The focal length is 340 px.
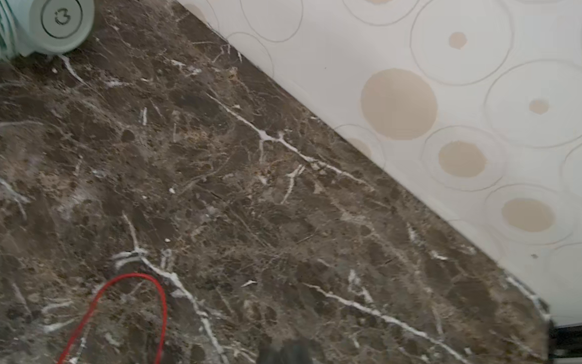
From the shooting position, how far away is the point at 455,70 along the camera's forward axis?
397 millimetres

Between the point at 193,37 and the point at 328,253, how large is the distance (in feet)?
1.192

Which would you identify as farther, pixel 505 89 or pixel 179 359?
pixel 505 89

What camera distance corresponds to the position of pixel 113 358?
31.4cm

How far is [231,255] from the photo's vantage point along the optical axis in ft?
1.290

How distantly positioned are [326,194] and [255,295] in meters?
0.167

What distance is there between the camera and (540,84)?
360 millimetres

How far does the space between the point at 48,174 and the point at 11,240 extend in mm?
71

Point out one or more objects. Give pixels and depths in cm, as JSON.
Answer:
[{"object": "mint-green headset", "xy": [52, 12], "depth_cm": 37.0}]

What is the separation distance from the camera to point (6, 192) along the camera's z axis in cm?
33.7

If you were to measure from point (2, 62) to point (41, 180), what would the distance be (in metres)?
0.158

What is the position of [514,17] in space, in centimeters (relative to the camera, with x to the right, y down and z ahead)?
(22.2, -15.4, 33.5)

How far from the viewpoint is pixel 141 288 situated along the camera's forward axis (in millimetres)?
346

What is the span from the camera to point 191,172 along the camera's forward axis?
41.8 centimetres

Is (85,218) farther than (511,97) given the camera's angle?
No

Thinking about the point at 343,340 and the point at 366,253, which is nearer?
the point at 343,340

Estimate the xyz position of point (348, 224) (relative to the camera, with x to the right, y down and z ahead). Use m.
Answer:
(0.079, 0.054, 0.471)

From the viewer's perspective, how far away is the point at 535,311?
1.725ft
